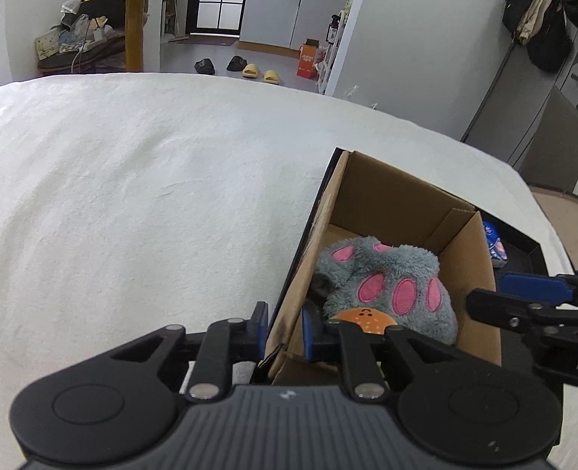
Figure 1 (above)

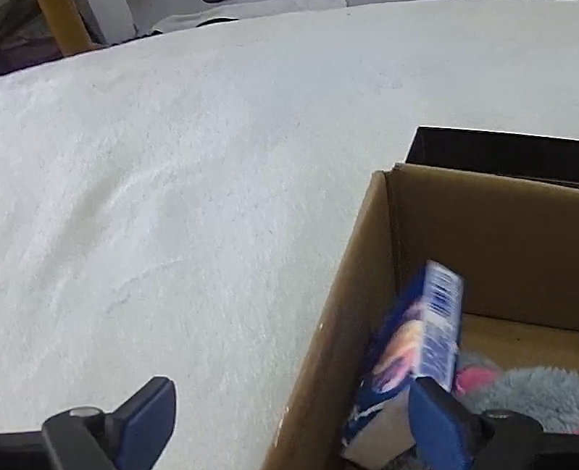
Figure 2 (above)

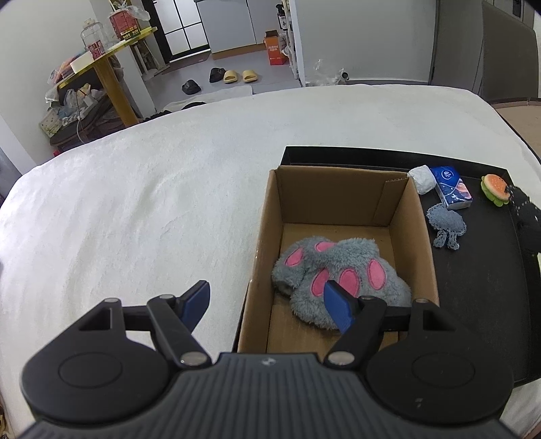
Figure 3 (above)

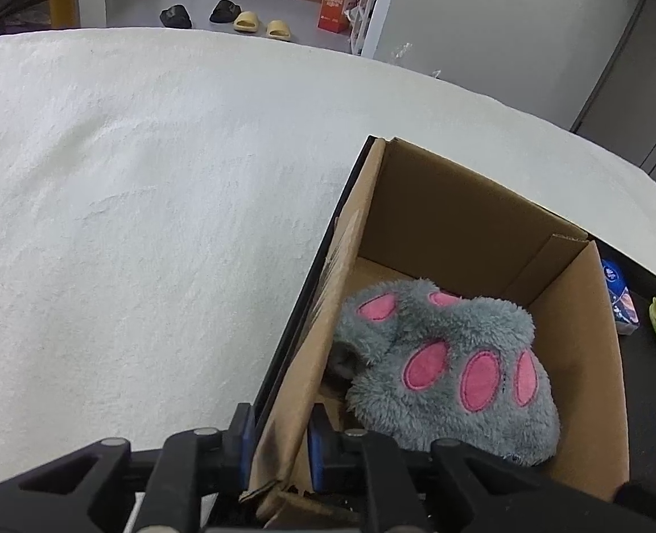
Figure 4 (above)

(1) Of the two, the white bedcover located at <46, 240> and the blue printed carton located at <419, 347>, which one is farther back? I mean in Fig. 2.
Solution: white bedcover
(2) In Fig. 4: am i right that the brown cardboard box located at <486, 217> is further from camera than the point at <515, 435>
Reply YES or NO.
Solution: YES
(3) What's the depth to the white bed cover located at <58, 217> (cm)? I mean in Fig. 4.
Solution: 27.7
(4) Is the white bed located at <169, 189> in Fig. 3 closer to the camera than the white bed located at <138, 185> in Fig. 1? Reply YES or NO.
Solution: NO
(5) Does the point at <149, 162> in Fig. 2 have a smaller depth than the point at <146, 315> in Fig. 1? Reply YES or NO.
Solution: NO
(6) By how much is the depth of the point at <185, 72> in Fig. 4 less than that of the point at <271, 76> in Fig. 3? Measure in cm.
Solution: 120.0
